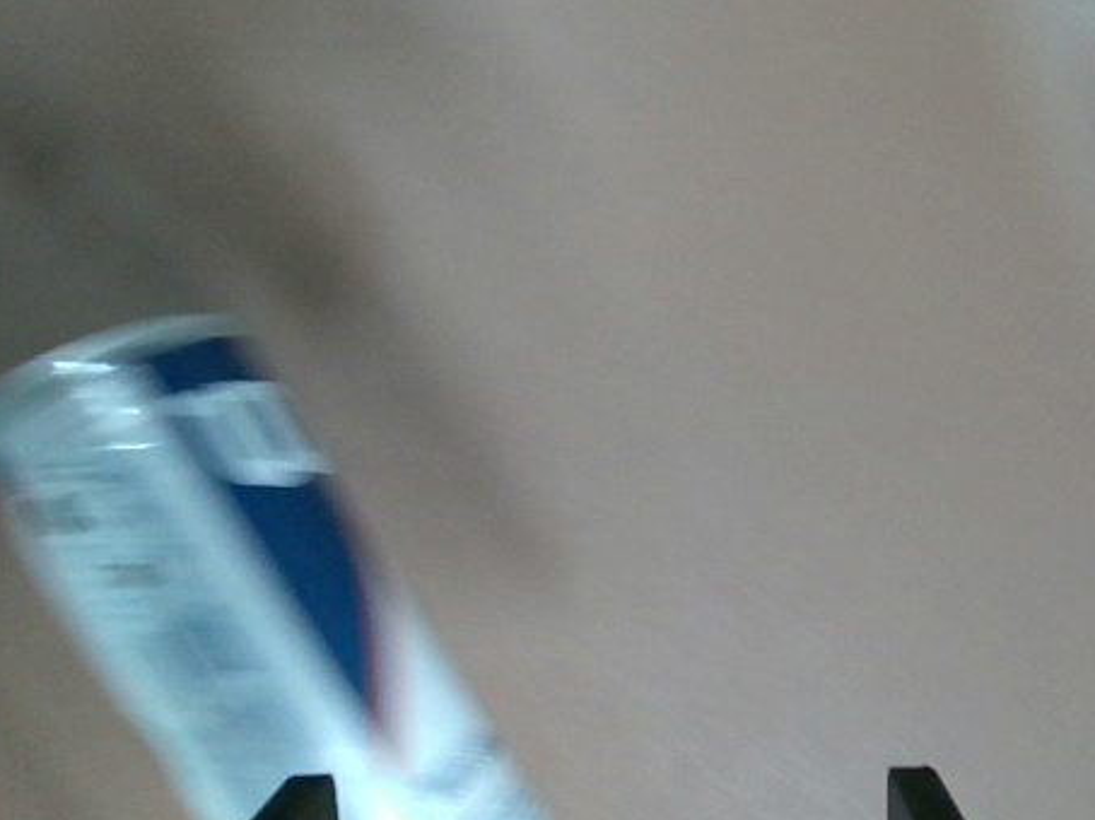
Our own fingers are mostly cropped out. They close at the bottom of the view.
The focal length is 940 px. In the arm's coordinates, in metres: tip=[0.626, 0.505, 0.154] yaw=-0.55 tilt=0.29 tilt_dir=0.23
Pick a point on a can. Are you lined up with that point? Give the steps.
Can: pixel (261, 659)
Spot straight below the gripper: (547, 664)
Gap right in the image ≈ -0.074 m
Gap up in the image ≈ 0.015 m
Image right, in the arm's axes = (cos(yaw), sin(yaw)) = (cos(-0.55), sin(-0.55)) = (0.853, -0.523)
Image up, in the arm's axes = (-sin(yaw), cos(yaw)) = (0.523, 0.853)
Move = gap right × image right + gap up × image up = -0.074 × (0.853, -0.523) + 0.015 × (0.523, 0.853) = (-0.055, 0.051) m
Goal = tip + move = (0.626, 0.505) + (-0.055, 0.051) = (0.571, 0.556) m
Distance to move = √((-0.055)² + 0.051²) = 0.075 m
Lined up (within 0.02 m)? 0.075 ≥ 0.02, so no
